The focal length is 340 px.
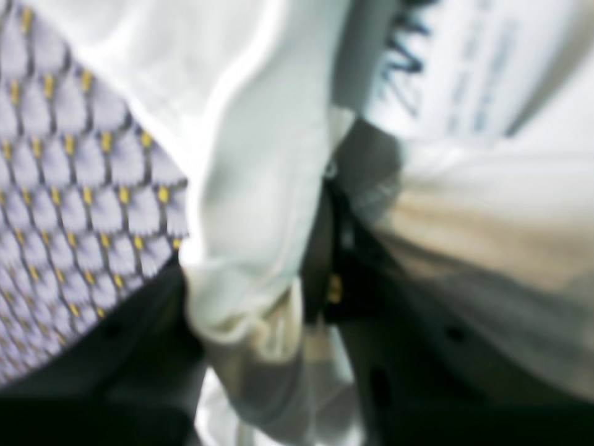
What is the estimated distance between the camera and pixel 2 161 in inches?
7.67

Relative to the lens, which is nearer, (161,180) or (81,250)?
(161,180)

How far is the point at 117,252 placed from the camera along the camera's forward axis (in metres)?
0.194

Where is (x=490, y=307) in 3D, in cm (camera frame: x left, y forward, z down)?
(-6.6, 11.8, 2.9)

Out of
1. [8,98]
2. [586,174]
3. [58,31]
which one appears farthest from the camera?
[8,98]

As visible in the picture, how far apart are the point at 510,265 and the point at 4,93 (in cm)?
24.9

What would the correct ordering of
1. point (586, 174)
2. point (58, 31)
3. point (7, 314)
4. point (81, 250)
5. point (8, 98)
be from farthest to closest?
1. point (7, 314)
2. point (81, 250)
3. point (8, 98)
4. point (58, 31)
5. point (586, 174)

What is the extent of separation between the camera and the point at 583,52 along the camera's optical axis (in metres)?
0.087

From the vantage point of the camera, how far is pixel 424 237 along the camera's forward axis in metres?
0.112

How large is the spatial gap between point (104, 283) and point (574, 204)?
0.234m

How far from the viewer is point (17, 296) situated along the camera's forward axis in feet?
0.824

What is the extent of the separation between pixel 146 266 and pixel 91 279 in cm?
5.3

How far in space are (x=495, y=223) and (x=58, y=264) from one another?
0.248m

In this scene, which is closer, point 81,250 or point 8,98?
point 8,98

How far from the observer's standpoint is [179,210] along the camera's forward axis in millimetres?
168

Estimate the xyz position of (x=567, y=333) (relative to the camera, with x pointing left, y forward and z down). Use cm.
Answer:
(-8.9, 11.3, 3.6)

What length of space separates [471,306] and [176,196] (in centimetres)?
13.6

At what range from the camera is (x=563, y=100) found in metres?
0.092

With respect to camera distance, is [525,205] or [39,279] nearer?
[525,205]

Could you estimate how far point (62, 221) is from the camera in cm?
20.0

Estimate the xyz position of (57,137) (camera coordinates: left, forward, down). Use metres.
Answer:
(0.128, 0.173, -0.045)

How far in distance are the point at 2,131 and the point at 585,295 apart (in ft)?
0.916

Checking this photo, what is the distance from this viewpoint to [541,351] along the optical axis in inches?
4.64
